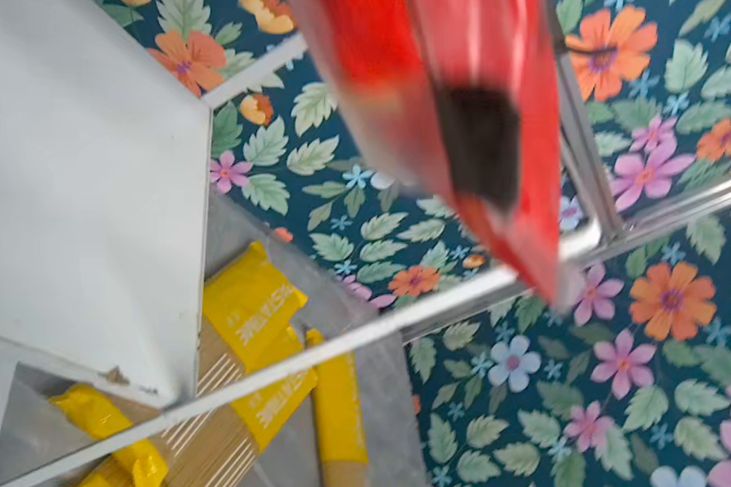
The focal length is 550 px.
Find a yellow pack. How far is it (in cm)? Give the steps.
Position in the image: (252, 299)
Opposite edges: (222, 269), (282, 338)
Apparent span = √((282 − 222)² + (338 − 269)²) = 91 px
Physical span ≈ 9.0 cm
Depth = focal length × physical span ÷ apparent span = 550 × 9.0 ÷ 91 = 54.4 cm
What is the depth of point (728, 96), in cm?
69.9
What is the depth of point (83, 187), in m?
0.248
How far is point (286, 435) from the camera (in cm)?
58.0
